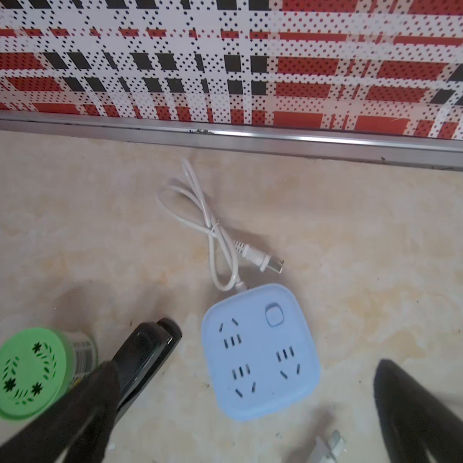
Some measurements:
If the green-lidded jar were shoved to the right across the picture, would it head toward the edge or the middle? the middle
Sweeping your eyes across this photo in one direction, from which side, right or left, should you start so that the green-lidded jar is seen before the pale blue square socket block seen at (x=261, y=352)? left
Suppose the pale blue square socket block seen at (x=261, y=352) and the black stapler swapped spots. In the image, which side of the pale blue square socket block seen at (x=261, y=352) would the black stapler then be on: left or right? right
